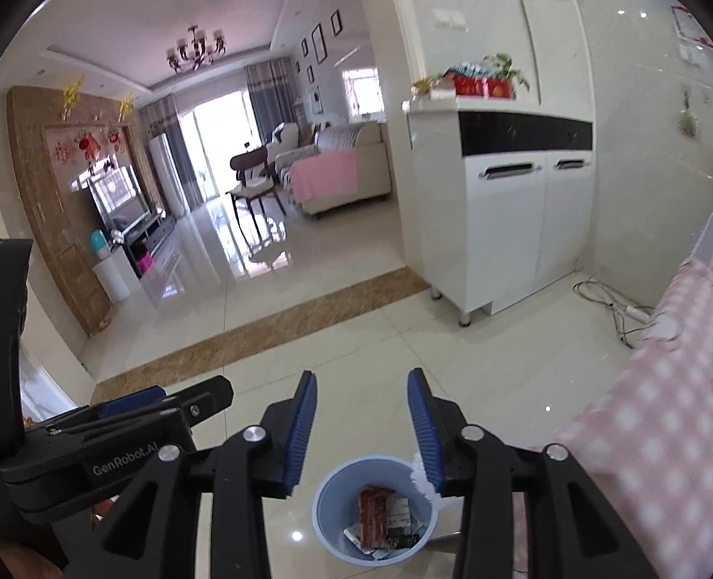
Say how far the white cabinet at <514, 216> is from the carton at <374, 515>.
Going straight from the white cabinet at <514, 216> to the carton at <374, 515> covers 1056 millimetres.
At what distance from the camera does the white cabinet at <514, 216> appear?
From the viewpoint of this photo, the white cabinet at <514, 216> is 936 millimetres away.
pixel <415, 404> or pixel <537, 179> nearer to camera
Weighing pixel <415, 404> against pixel <537, 179> for camera distance, the nearer is pixel <415, 404>.
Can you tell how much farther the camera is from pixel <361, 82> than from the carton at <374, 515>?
The depth of pixel <361, 82> minus the depth of the carton at <374, 515> comes out to 1840 millimetres.
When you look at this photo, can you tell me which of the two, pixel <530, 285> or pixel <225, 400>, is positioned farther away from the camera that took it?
Of pixel <530, 285> and pixel <225, 400>, the one sitting further away is pixel <530, 285>.
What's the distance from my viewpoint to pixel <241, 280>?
From where the picture was taken, pixel <241, 280> is about 1891 millimetres away.
